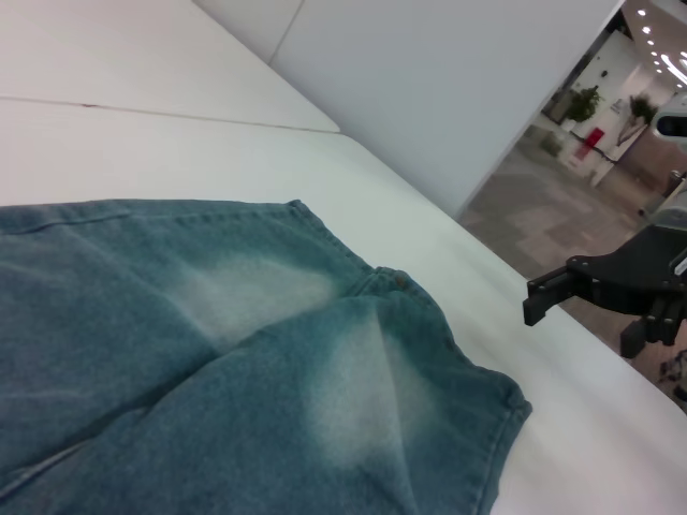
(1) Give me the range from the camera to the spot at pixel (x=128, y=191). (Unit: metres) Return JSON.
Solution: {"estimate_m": 0.477}
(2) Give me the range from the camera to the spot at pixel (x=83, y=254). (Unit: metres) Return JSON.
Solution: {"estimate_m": 0.379}
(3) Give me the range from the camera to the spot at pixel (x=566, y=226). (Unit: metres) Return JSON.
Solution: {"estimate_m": 4.560}
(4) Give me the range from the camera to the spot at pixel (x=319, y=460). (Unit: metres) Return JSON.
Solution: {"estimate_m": 0.339}
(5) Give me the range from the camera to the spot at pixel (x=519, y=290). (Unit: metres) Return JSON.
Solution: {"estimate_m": 0.804}
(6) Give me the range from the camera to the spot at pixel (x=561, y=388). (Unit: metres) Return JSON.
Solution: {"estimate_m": 0.627}
